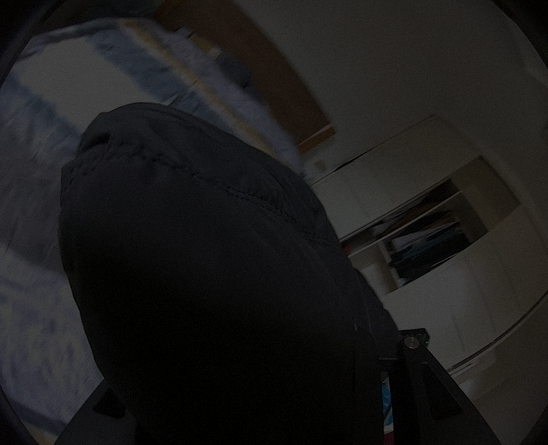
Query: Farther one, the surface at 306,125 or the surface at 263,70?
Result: The surface at 306,125.
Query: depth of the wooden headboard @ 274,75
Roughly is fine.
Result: ~1.3 meters.
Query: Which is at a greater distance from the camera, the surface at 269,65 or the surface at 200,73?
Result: The surface at 269,65.
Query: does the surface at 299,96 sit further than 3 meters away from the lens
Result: Nope.
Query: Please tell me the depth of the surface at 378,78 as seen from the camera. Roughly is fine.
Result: ~1.4 meters.
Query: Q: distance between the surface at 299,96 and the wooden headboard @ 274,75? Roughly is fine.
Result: ~0.3 meters.
